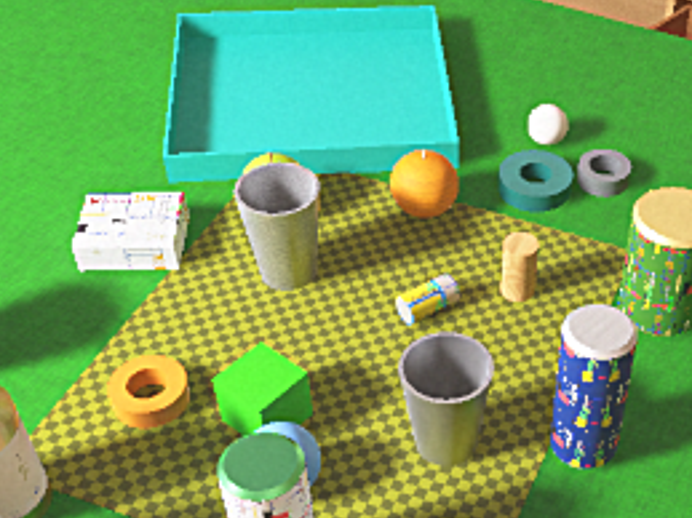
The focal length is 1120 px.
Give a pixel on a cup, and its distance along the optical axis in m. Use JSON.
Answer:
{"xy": [447, 377], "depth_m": 0.855}

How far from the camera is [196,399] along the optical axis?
0.92 meters

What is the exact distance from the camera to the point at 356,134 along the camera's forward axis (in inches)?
45.61

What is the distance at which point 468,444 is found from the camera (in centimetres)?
83.5

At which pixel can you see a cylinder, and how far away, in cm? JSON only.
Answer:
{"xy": [519, 265], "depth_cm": 94.4}

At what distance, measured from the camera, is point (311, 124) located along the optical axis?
46.26 inches

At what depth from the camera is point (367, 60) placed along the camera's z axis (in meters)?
1.26

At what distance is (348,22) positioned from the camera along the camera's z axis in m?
1.29

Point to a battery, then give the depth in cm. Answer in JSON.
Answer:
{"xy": [428, 297], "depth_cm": 95.1}

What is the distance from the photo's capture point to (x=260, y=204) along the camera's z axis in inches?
39.10
